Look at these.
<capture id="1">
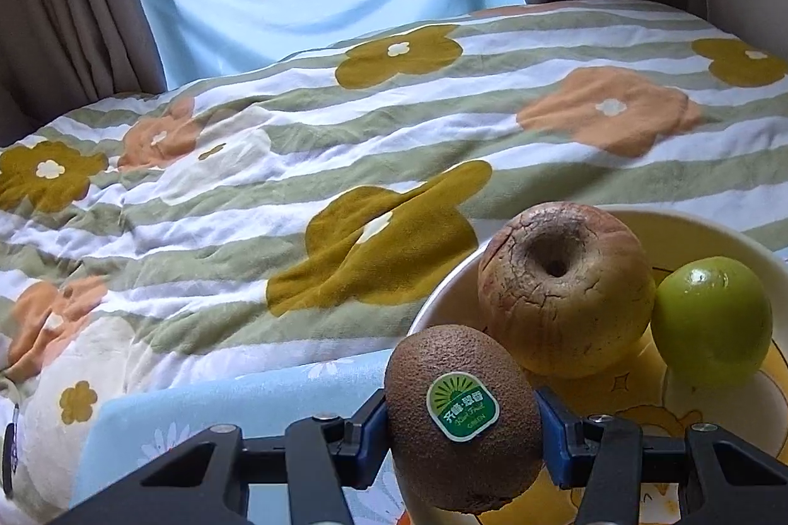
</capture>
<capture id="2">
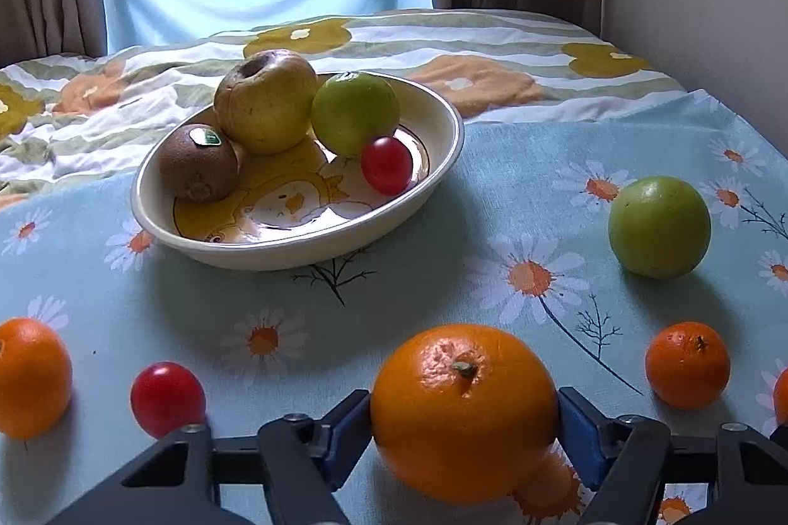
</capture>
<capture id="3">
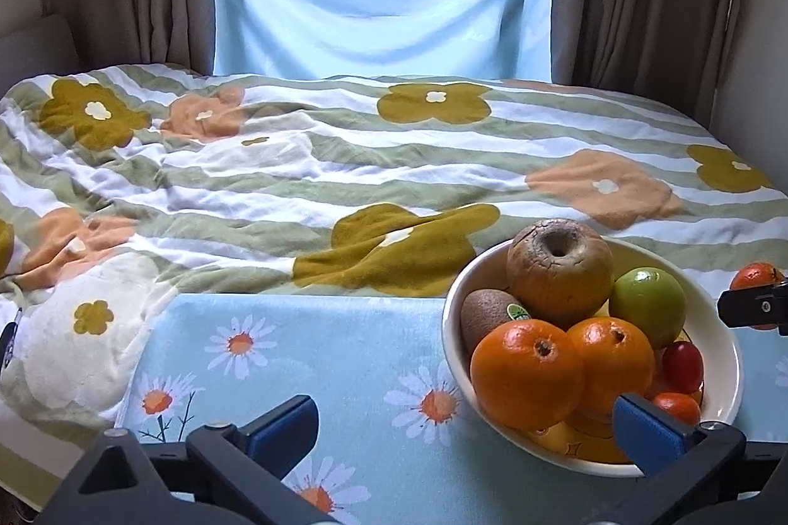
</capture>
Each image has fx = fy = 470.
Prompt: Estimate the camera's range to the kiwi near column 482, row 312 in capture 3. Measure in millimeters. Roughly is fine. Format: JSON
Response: {"estimate_mm": 276}

